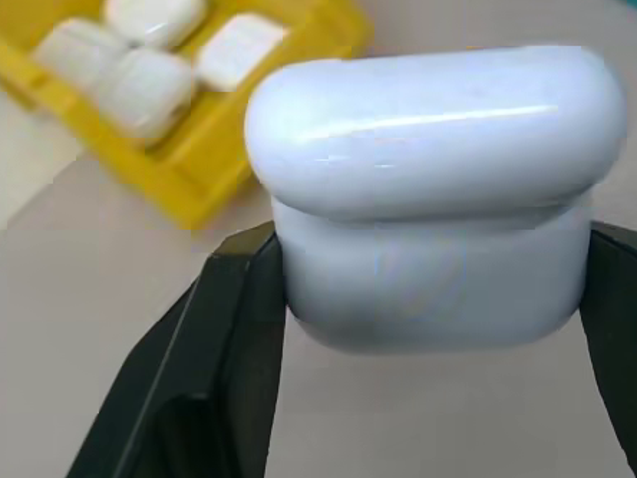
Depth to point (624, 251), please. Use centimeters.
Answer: 7.8 centimeters
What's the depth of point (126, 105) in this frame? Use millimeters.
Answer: 258 millimeters
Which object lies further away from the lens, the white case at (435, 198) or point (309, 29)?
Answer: Point (309, 29)
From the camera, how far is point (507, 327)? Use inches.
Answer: 3.4 inches
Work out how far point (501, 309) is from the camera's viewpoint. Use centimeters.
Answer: 8.4 centimeters
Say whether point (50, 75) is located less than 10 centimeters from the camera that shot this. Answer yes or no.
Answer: No
